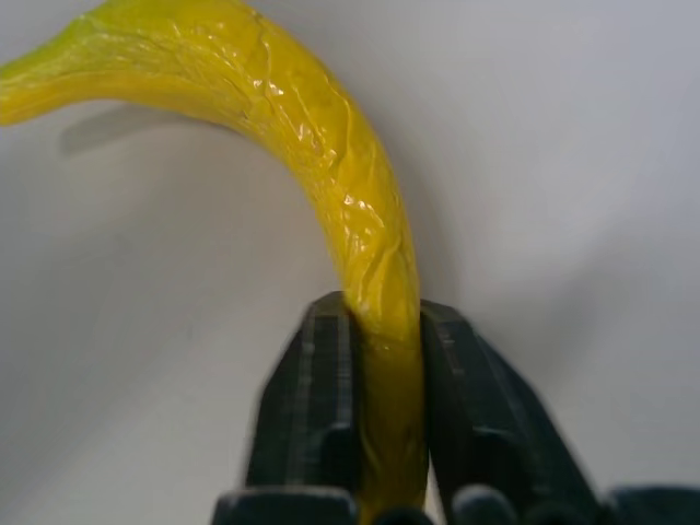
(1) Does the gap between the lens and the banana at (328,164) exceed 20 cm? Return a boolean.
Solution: False
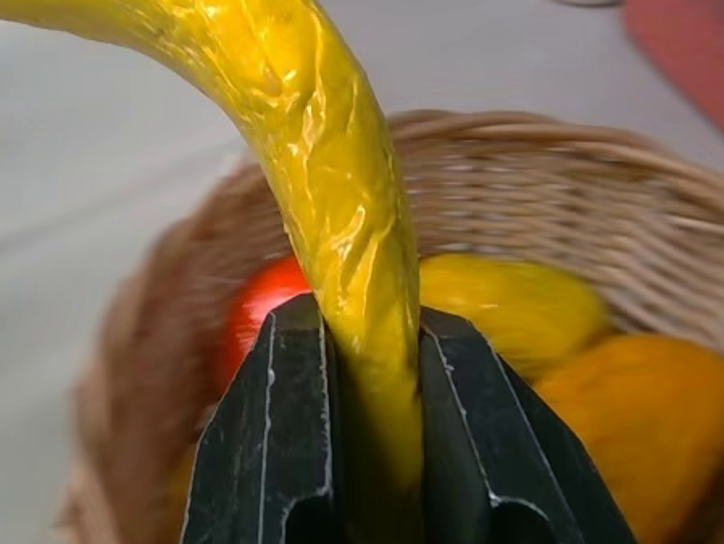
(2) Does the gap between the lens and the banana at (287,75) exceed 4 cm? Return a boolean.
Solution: True
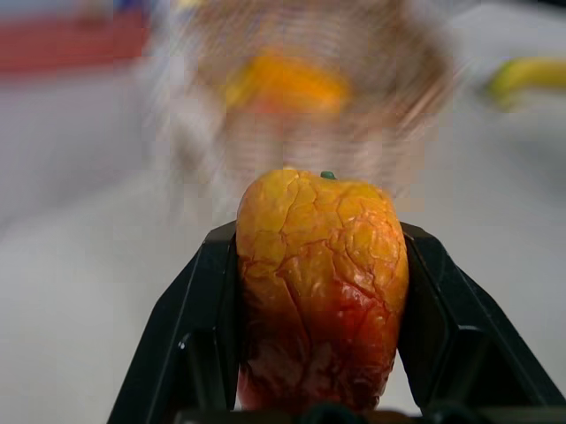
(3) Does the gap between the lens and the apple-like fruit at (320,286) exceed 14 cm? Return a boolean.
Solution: False
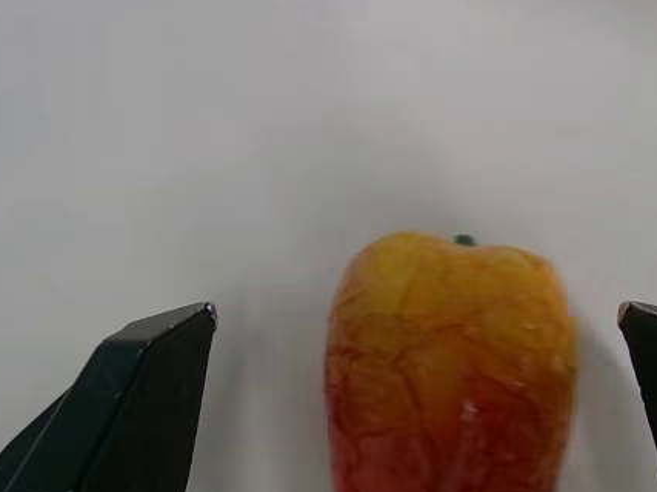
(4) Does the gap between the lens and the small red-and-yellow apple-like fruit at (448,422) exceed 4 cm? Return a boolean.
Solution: True
